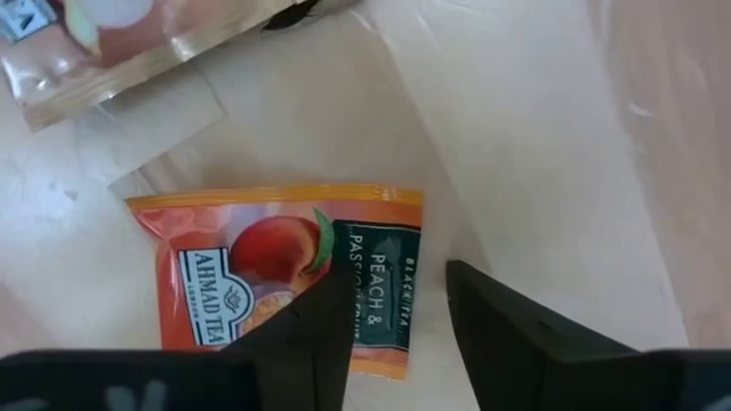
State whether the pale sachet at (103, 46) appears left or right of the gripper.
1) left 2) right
1
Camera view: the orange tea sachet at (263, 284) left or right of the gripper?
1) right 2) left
2
